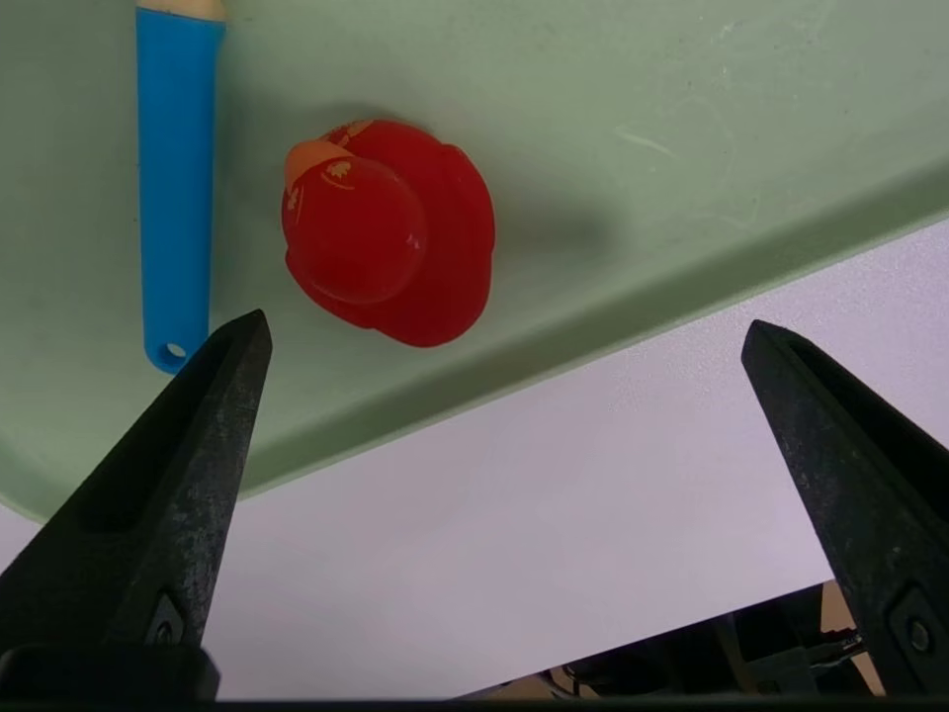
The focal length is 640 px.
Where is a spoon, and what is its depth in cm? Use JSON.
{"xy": [173, 188], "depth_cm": 12.9}
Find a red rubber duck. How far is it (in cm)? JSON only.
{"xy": [388, 232], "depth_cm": 11.4}
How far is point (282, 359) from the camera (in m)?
0.171
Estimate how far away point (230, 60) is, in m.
0.133
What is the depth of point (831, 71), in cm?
14.1
